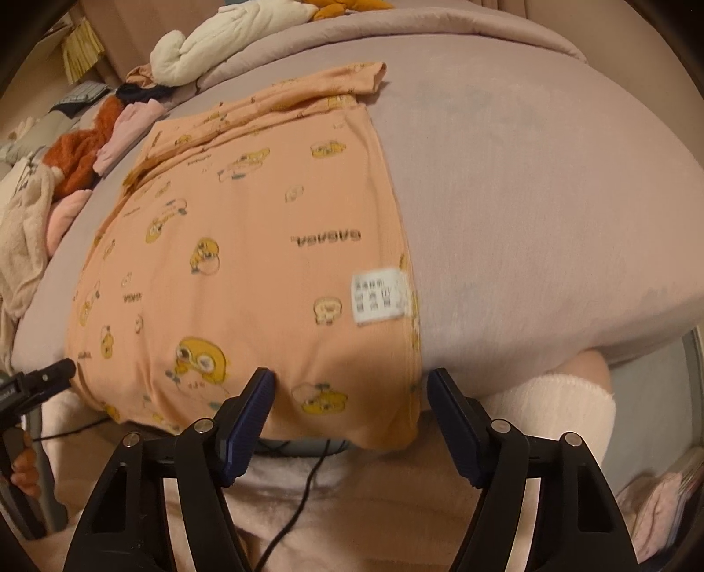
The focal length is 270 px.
Q1. Depth order question: does the point at (516, 112) come after the point at (418, 244) going away from the camera? True or false?
A1. True.

Q2. Is it more than 5 centimeters from the camera to the point at (533, 259)? True or false?
A2. True.

Q3. For this image, is the camera closer to the point at (476, 302) or not, when compared with the point at (187, 260)? True or false?
A3. True.

Q4. How far is the point at (476, 302) to the point at (516, 112) in cm? Round it.
A4. 20 centimeters.

Q5. Depth to the point at (405, 394), please. Measure in cm. Round it.
A5. 11 centimeters.

